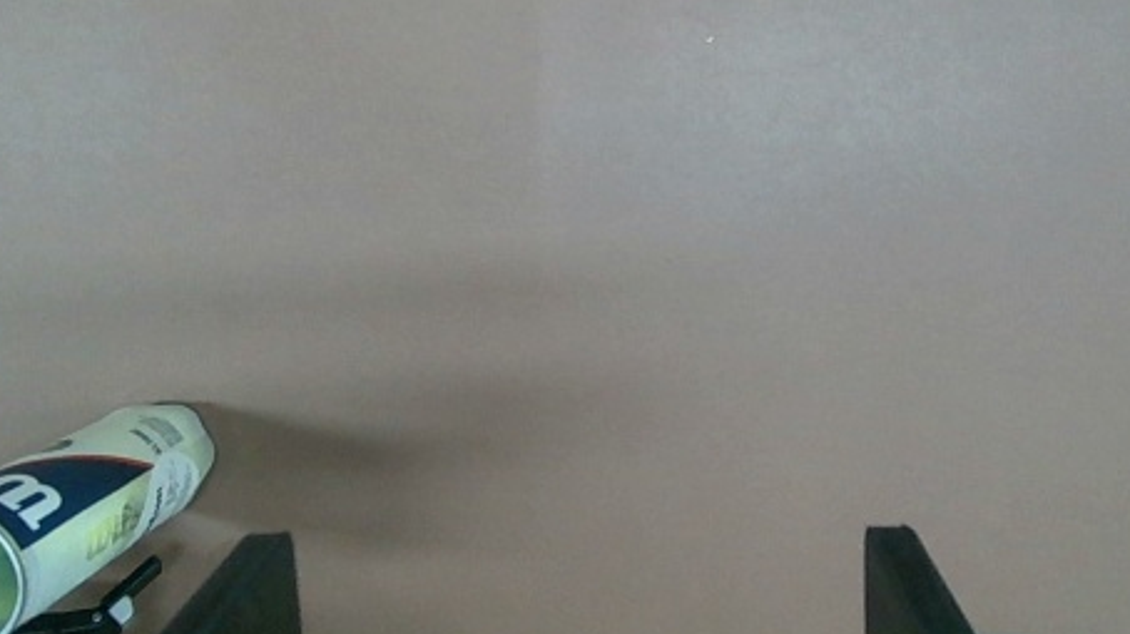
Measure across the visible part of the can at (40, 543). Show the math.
True span ≈ 7.2 cm
Edges: (4, 465), (64, 596)
Span in pixels = √((64 - 4)² + (596 - 465)²) = 144 px
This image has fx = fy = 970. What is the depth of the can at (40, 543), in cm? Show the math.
Depth = focal length × true span / span in pixels = 970 × 7.2 / 144 = 48.5 cm
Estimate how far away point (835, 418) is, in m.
0.631
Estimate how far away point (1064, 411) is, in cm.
63.0
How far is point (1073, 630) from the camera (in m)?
0.635
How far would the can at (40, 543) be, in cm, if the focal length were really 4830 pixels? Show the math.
Depth = focal length × true span / span in pixels = 4830 × 7.2 / 144 = 241.5 cm
